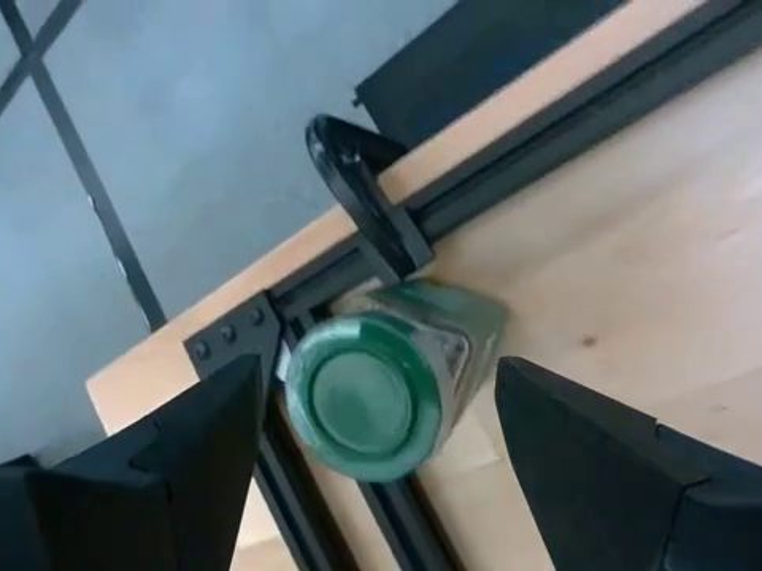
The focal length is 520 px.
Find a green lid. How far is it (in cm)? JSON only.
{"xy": [364, 389], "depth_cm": 13.4}
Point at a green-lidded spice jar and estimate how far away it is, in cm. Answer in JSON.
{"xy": [391, 364], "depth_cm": 13.1}
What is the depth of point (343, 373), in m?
0.136
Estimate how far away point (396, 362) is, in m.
0.131
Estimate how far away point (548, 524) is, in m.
0.084
